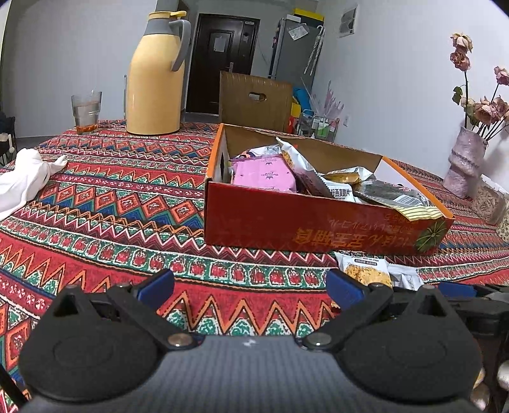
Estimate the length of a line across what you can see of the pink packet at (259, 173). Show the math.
True size ≈ 6.0 cm
Edges: (234, 173), (292, 173)
Size in pixels = 292 - 234 = 58 px
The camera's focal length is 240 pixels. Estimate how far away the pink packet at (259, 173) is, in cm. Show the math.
Depth = focal length · true size / size in pixels = 240 · 6.0 / 58 = 24.8 cm
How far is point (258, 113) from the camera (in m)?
1.109
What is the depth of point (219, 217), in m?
0.210
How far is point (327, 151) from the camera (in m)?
0.409
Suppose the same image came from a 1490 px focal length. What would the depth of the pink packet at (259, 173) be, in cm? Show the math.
Depth = focal length · true size / size in pixels = 1490 · 6.0 / 58 = 154.1 cm
